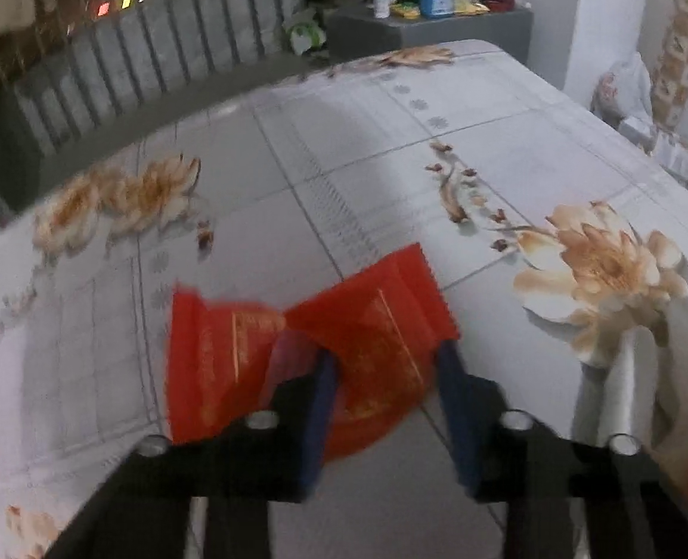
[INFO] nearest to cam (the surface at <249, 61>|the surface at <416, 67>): The surface at <416, 67>.
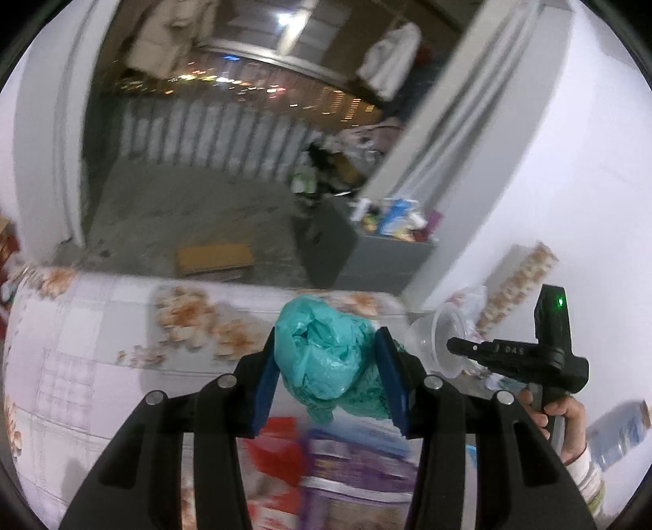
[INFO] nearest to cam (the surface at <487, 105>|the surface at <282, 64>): The surface at <487, 105>.
